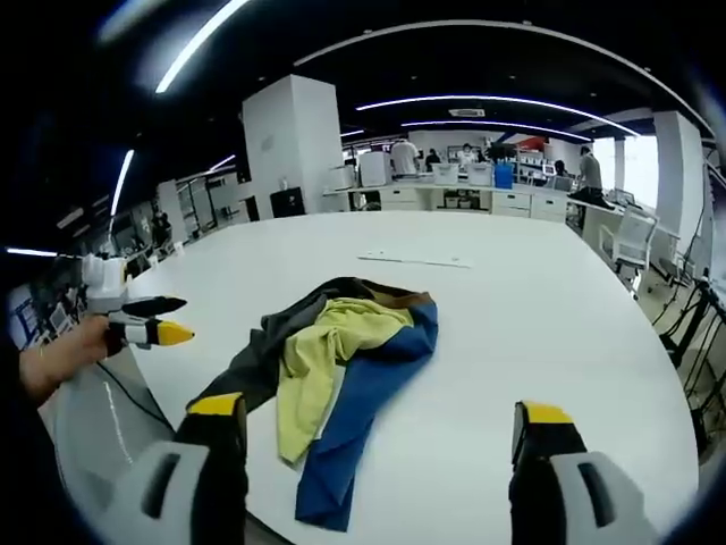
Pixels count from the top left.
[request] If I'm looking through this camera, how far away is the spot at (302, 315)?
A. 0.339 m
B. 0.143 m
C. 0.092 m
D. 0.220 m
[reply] A
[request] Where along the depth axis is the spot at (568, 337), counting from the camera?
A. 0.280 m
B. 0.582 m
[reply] A
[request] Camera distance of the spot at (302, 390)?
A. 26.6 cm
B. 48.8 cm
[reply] A
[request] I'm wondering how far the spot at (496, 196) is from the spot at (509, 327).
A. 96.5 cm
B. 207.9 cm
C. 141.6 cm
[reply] B
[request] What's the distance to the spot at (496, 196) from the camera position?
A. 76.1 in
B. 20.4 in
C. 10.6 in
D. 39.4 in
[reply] A
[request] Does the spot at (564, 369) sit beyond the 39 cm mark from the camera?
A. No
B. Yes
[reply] A
